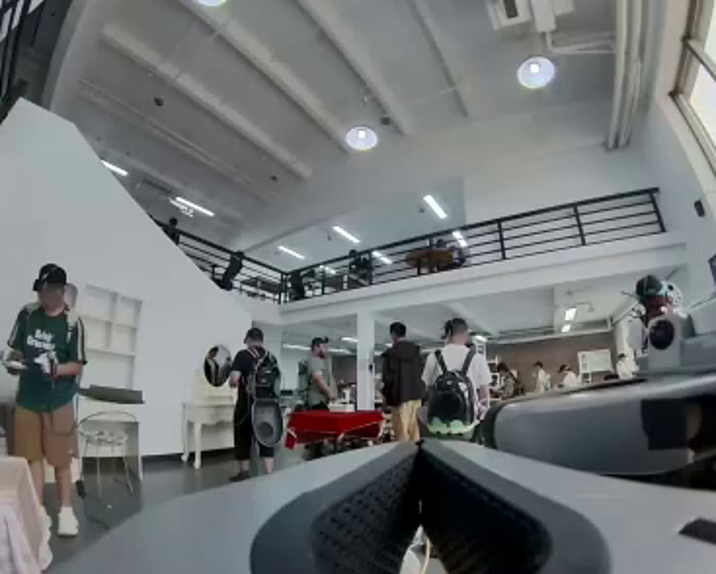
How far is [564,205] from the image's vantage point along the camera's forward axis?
4078 millimetres

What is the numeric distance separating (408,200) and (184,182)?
17.427 ft

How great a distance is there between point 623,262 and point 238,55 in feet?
23.077

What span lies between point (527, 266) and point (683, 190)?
2.718 meters

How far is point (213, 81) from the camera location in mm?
4642

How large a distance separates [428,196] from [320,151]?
8.482 feet

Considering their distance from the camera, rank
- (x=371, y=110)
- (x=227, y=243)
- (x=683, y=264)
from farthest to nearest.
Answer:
(x=227, y=243) > (x=371, y=110) > (x=683, y=264)

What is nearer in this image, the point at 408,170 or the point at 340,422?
the point at 340,422

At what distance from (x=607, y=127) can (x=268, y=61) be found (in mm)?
6108

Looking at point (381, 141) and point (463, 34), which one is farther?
point (381, 141)

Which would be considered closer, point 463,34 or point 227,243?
point 463,34

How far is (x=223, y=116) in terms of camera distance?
5.107 m

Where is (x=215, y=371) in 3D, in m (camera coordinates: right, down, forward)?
(-2.070, 1.181, 4.052)

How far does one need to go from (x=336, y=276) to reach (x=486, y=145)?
407.6cm

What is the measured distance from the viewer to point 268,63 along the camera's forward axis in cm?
442.0

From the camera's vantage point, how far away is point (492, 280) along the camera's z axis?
170.70 inches

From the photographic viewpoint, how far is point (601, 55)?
2.939 m

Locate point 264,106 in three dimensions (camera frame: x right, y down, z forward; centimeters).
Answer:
(-190.6, -346.8, 528.2)

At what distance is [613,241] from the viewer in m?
3.456

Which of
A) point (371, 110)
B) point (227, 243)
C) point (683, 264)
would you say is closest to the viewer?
point (683, 264)

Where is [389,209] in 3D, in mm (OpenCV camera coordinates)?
(670, -1744, 6508)

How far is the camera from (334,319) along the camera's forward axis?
19.709 feet

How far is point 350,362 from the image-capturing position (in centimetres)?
616.6
